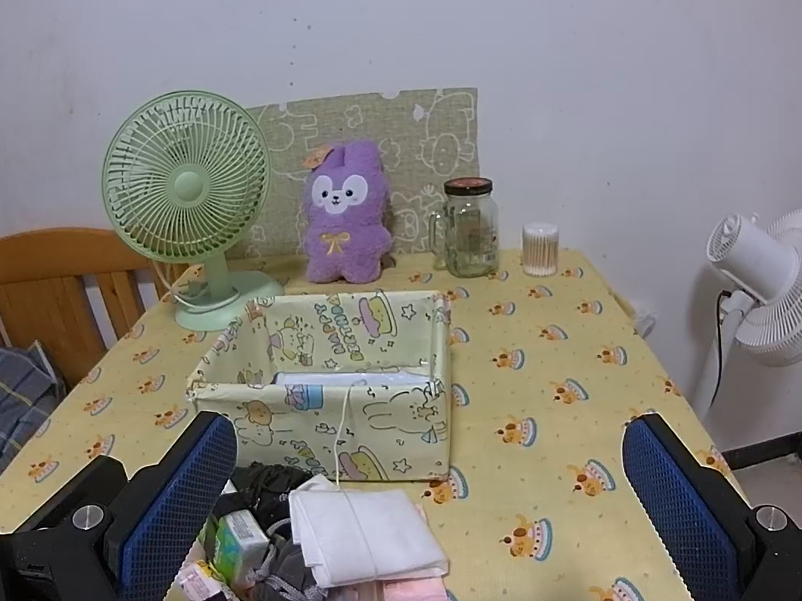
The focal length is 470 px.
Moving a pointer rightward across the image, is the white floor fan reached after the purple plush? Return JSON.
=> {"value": "yes"}
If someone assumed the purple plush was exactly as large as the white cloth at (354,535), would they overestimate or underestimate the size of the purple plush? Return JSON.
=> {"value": "underestimate"}
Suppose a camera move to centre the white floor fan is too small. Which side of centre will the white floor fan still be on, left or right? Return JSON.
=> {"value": "right"}
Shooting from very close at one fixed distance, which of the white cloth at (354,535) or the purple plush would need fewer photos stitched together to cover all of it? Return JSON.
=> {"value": "the white cloth"}
